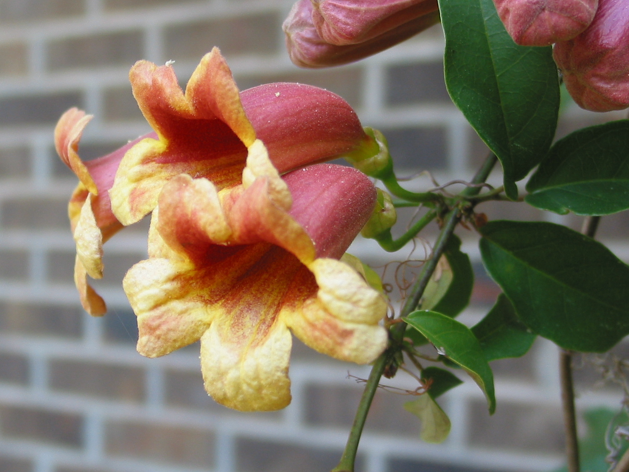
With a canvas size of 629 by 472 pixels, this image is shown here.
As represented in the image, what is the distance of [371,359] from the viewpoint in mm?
244

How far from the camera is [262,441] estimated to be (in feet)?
3.32

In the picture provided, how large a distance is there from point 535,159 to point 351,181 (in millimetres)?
85

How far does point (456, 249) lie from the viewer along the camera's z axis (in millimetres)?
364

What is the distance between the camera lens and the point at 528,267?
1.19 ft

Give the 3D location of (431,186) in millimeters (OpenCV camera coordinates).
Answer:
(134, -57, 908)

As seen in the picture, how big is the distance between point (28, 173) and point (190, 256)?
0.94 metres

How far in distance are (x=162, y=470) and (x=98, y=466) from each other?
109 millimetres

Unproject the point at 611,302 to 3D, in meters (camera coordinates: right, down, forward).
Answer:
(0.13, 0.03, 0.35)

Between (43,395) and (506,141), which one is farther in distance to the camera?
(43,395)

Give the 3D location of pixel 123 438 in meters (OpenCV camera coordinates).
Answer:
(-0.27, 0.28, 1.10)

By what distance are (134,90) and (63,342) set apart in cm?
91

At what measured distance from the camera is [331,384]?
0.96 meters

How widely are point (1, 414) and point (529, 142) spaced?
3.55 feet

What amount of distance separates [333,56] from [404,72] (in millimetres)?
557

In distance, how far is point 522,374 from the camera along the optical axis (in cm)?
86

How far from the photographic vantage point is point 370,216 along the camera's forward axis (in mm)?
319

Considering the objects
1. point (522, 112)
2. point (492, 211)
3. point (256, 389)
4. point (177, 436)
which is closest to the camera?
point (256, 389)

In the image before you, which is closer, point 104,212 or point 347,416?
point 104,212

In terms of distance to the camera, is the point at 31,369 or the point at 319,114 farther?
the point at 31,369

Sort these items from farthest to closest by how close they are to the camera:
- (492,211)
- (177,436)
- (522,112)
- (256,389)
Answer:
1. (177,436)
2. (492,211)
3. (522,112)
4. (256,389)

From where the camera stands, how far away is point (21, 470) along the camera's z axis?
118cm

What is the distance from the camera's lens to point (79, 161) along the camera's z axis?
0.33m
